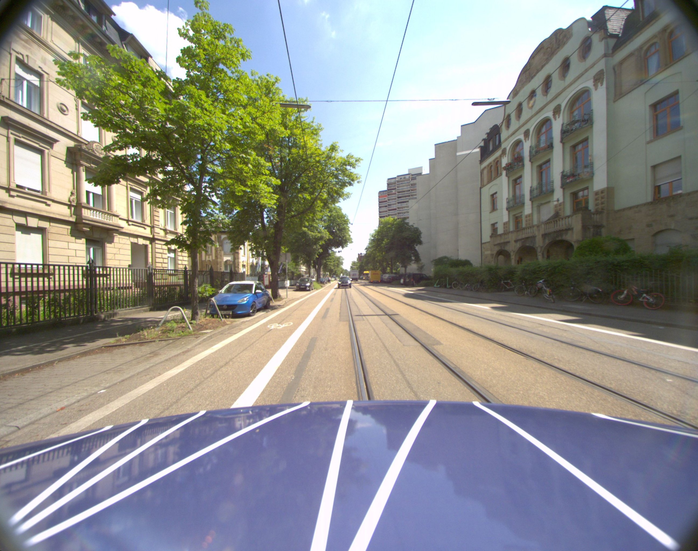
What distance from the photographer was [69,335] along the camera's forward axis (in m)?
7.22

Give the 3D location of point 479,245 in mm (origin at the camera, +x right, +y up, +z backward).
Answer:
(18917, 4766, -35966)

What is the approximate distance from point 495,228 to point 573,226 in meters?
12.5

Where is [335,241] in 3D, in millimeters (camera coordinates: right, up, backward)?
(-2566, 6396, -42203)

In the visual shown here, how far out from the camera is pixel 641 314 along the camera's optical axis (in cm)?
871

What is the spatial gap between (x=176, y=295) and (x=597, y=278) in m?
20.3

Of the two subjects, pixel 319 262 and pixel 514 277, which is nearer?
pixel 514 277

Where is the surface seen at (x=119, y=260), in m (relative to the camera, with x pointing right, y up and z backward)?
(-15.10, 1.15, -16.06)

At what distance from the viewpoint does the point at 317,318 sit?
10.0 metres

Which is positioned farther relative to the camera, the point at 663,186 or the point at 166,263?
the point at 166,263

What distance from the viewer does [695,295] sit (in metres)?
8.85

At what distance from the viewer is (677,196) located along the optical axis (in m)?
12.8

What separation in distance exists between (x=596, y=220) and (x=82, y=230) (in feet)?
101

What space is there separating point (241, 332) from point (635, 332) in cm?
1157

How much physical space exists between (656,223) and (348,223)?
3513 cm

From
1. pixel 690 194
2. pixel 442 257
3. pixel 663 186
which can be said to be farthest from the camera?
pixel 442 257

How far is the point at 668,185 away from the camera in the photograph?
13.2 m

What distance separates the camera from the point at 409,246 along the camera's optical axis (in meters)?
44.3

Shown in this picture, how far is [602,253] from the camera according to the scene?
11.9 metres

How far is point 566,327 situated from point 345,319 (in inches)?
275

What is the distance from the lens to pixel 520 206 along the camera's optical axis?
2329 centimetres

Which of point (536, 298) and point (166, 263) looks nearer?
point (536, 298)

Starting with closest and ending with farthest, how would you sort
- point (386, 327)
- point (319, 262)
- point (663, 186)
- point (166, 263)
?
1. point (386, 327)
2. point (663, 186)
3. point (166, 263)
4. point (319, 262)
